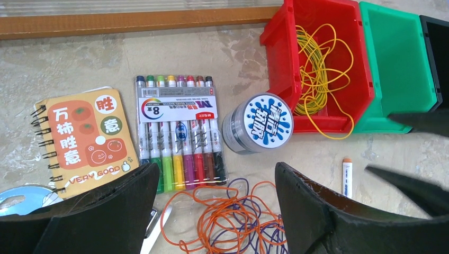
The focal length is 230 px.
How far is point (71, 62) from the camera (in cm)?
25.9
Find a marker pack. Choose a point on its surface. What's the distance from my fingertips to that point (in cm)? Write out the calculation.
Where the fingertips would meet: pixel (215, 167), depth ≈ 14.8 cm
Marker pack: pixel (178, 130), depth ≈ 27.1 cm
Ahead = object depth - fingertip depth = 27.1 - 14.8 = 12.3 cm
Right of the fingertips ≈ -5.1 cm
Down from the fingertips ≈ -2.3 cm
Total distance = √(ahead² + right² + down²) = √(12.3² + (-5.1)² + (-2.3)²) = 13.5 cm
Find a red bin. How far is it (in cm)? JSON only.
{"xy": [307, 13], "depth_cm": 31.7}
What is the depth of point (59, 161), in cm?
22.9
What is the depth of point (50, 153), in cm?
22.8
